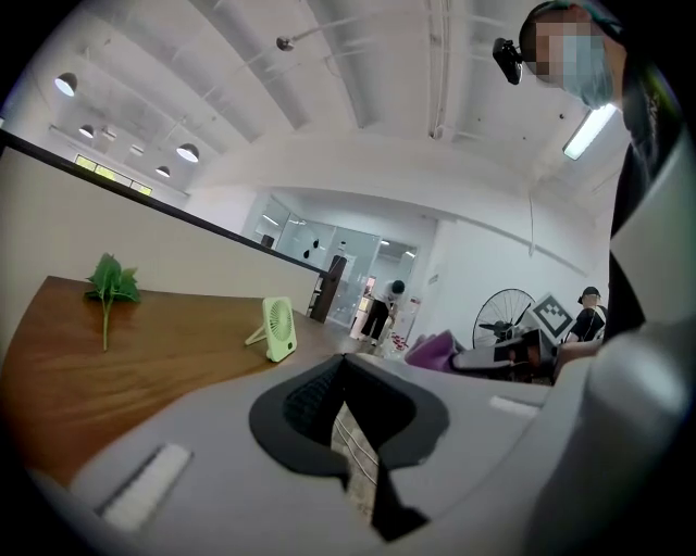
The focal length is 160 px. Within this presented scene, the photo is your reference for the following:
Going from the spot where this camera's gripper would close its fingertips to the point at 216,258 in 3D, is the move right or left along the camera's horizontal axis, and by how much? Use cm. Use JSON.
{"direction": "left", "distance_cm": 52.6}

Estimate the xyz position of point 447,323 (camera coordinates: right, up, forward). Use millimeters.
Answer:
(1107, -512, 1570)

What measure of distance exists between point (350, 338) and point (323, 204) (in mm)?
4078

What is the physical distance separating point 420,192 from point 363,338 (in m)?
2.81

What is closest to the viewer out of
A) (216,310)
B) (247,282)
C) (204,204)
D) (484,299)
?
(216,310)

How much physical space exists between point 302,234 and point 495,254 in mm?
4299

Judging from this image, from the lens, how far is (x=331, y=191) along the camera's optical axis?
235.9 centimetres

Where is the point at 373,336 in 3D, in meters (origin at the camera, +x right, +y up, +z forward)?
(0.593, -1.254, 3.260)

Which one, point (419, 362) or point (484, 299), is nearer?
point (419, 362)

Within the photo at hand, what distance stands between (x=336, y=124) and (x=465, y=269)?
3.36m

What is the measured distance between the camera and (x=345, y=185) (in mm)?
2213

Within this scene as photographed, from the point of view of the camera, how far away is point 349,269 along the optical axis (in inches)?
157.87

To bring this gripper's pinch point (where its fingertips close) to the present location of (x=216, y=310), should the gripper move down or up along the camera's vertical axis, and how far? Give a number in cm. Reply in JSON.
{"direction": "down", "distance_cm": 6.8}

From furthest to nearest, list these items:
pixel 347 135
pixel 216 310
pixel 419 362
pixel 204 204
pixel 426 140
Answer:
pixel 204 204 → pixel 347 135 → pixel 426 140 → pixel 216 310 → pixel 419 362

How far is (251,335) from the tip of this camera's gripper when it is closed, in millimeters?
465

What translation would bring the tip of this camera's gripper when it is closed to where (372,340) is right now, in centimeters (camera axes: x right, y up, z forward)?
(55.0, -126.2, 306.7)

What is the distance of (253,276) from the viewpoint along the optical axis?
2.562ft

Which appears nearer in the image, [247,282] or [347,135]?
[247,282]

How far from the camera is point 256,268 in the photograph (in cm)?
78.2

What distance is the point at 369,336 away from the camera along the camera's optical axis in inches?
127.73

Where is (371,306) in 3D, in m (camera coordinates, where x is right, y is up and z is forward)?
(0.566, -0.665, 3.454)

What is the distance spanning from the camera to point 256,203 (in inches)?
127.94

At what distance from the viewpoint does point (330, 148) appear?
96.78 inches

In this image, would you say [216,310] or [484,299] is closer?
[216,310]

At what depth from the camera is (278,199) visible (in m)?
3.74

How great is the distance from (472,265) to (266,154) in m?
4.33

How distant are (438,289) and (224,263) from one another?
6.500 ft
